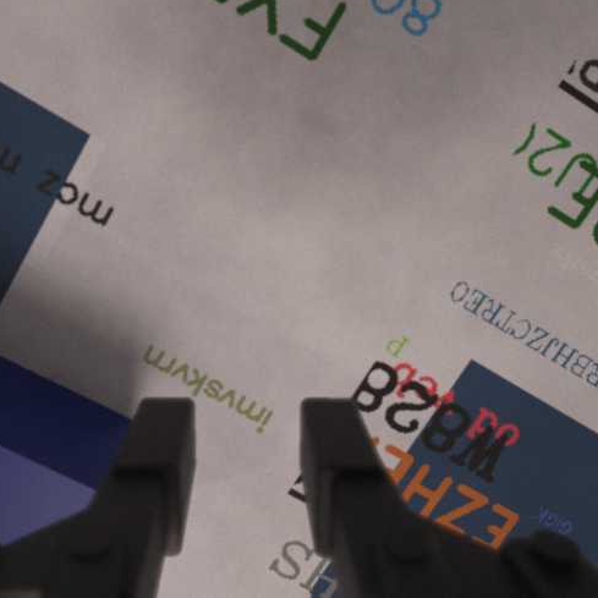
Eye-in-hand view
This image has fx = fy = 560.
The point at (355, 318) sits 17 cm from the camera.
Measured along the approach axis, the fingertips are short of the point at (385, 86) by 7 cm.
To be in line with the point at (385, 86), the fingertips should slide 4 cm right.
To line the gripper up with the point at (355, 318), it should move 3 cm right and 0 cm up.
To line the gripper up with the point at (162, 119), it should move 2 cm left and 6 cm up.
